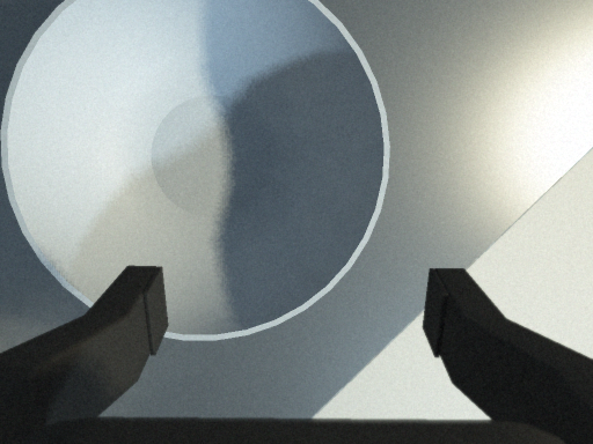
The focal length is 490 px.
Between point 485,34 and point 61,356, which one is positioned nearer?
point 61,356

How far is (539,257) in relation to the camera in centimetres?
115.5

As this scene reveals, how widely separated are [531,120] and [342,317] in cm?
17.8

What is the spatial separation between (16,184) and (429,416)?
1.154 meters

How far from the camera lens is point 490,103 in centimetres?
31.7

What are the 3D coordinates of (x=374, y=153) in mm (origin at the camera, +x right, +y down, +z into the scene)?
(41, -36, 257)

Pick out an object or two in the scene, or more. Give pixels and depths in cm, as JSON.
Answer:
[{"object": "bowl", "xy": [197, 154], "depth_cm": 30.2}]

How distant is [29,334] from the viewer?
0.311 metres

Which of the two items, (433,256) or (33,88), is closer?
(33,88)

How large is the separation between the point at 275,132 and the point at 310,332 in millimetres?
132

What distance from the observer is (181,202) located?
11.99 inches

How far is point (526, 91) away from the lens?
1.044 ft

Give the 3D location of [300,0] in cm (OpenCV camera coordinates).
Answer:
(0.2, -10.7, 23.8)

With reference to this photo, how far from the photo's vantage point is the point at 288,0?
0.244 m

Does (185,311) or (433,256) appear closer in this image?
(185,311)

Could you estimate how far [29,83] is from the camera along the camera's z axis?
236 mm

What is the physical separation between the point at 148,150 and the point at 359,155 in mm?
127

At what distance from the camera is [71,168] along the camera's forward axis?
27.2cm
